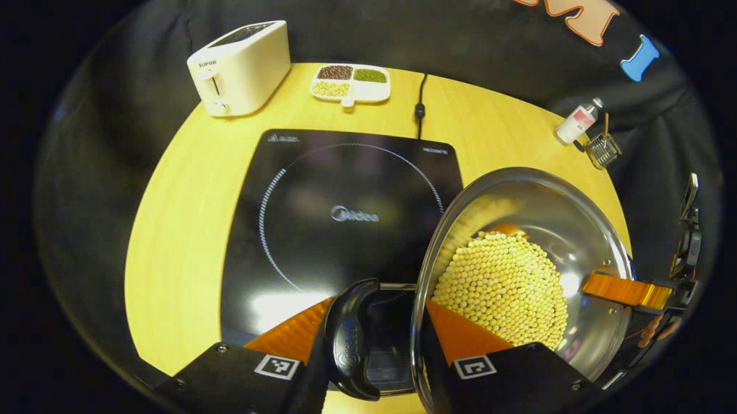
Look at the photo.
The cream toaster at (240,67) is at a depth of 242 millimeters.
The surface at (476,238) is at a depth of 185 millimeters.
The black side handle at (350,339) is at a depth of 94 millimeters.
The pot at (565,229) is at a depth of 172 millimeters.
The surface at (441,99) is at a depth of 419 millimeters.
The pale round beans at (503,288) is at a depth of 161 millimeters.
